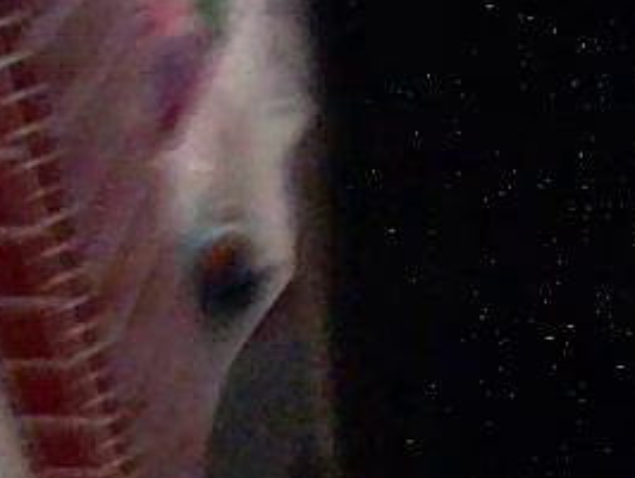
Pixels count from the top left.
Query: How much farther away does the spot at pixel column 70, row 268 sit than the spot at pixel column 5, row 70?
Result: ~8 centimetres
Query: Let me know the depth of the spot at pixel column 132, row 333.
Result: ~66 centimetres
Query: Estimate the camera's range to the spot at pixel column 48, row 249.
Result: ~56 centimetres
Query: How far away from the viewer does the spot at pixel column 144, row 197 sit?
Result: ~67 centimetres
